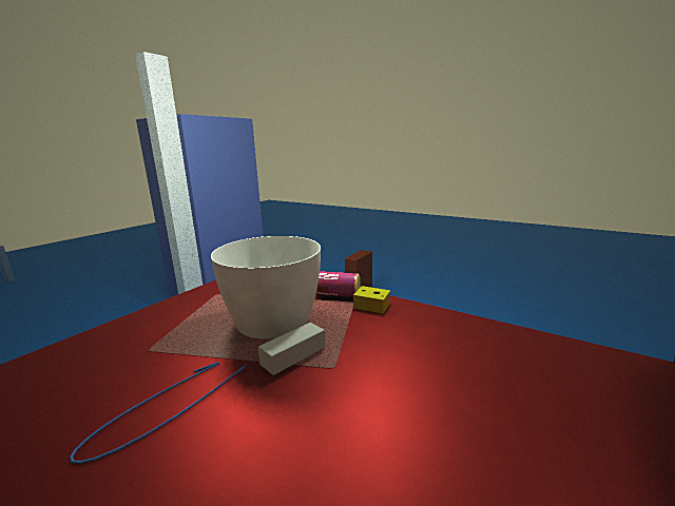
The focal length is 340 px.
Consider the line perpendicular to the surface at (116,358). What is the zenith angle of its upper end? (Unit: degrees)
0

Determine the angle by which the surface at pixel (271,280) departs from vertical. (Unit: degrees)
5

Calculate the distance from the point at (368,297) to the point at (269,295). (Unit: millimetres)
276

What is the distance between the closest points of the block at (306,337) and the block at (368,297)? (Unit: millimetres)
176

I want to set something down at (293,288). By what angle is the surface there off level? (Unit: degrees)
82

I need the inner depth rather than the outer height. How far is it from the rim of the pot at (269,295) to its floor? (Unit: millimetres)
178

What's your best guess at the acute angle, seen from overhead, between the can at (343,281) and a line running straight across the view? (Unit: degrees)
13

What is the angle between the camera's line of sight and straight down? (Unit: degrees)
72

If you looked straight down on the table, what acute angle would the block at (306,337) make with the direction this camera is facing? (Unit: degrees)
47

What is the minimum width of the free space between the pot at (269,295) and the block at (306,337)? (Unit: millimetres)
33

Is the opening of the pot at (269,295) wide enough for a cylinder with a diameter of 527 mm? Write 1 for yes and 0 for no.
0

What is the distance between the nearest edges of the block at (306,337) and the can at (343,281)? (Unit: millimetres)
204

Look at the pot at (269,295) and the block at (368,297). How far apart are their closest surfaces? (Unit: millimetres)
103

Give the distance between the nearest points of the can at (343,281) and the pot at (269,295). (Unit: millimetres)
51

